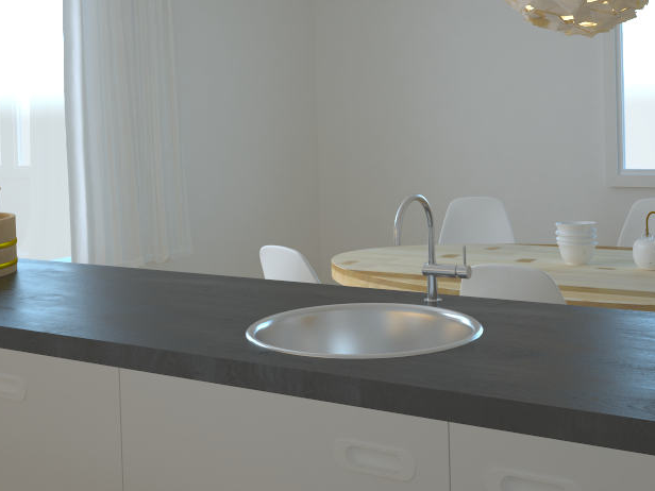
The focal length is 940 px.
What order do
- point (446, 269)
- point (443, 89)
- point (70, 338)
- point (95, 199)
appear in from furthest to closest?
point (443, 89), point (95, 199), point (446, 269), point (70, 338)

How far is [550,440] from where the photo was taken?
1.20 meters

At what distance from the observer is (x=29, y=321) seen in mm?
1783

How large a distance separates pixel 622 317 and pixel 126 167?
3230mm

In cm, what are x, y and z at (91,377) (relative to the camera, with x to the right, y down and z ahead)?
(-40, 22, 163)

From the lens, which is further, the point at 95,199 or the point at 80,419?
the point at 95,199

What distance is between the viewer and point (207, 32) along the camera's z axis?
5.10 meters

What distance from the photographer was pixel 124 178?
177 inches

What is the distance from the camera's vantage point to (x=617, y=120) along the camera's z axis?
16.4ft

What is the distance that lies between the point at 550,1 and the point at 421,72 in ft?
8.04

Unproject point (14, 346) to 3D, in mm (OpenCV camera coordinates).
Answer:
(-565, 181, 1736)

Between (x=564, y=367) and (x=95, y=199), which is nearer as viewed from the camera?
(x=564, y=367)

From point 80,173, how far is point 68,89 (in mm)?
389

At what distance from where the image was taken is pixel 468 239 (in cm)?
465

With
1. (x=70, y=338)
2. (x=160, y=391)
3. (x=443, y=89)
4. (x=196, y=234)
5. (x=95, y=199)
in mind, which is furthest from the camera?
(x=443, y=89)

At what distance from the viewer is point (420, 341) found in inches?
70.2

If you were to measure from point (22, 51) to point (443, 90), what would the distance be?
2476mm

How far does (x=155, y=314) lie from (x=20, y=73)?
275 cm

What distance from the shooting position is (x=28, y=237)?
4.30 meters

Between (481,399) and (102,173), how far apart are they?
11.2 feet

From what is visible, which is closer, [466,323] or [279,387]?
[279,387]

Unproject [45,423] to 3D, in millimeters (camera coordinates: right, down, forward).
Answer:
(-498, 311, 1713)

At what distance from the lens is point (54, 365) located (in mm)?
1683
